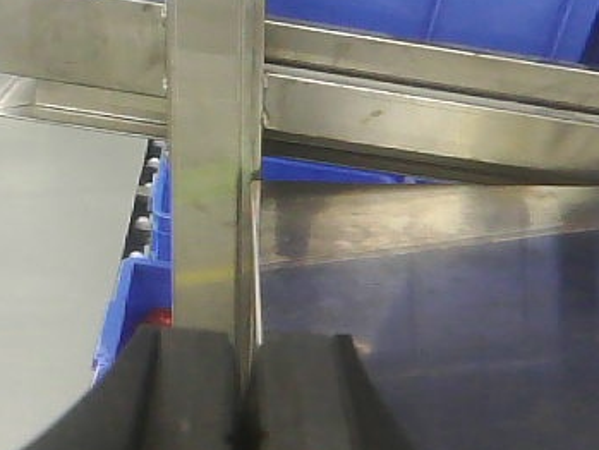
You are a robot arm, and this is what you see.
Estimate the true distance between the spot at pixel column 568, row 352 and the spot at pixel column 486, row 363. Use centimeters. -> 4.3
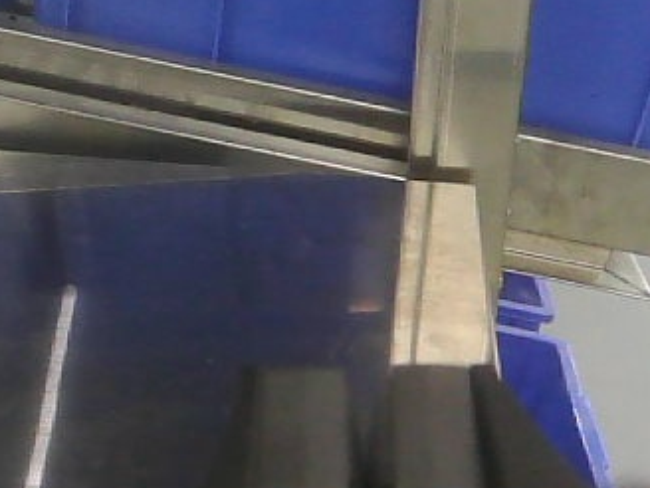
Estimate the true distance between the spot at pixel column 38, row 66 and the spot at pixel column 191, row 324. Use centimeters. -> 27.5
